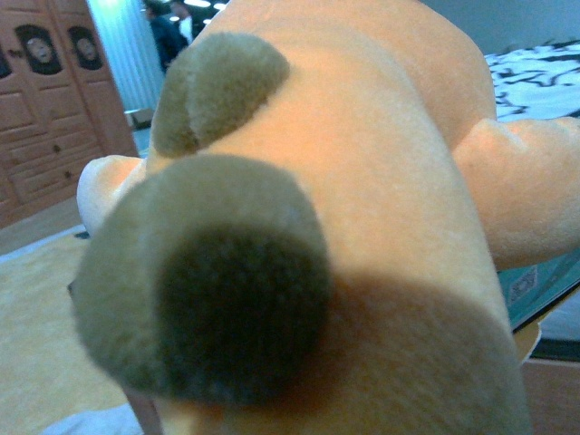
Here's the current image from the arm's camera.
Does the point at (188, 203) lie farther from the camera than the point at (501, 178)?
No.
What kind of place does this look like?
It looks like an indoor space with bedroom-style furniture, including wooden cabinets and what seems to be a bed.
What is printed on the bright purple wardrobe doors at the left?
The doors at the left are reddish-brown rather than bright purple, and they have dark decorative panels on them.
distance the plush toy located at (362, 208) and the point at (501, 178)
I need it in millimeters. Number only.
62
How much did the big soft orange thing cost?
The photo doesn't show a price, so I can't tell what it cost.
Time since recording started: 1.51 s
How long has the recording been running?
The recording has been running for 1.51 s.
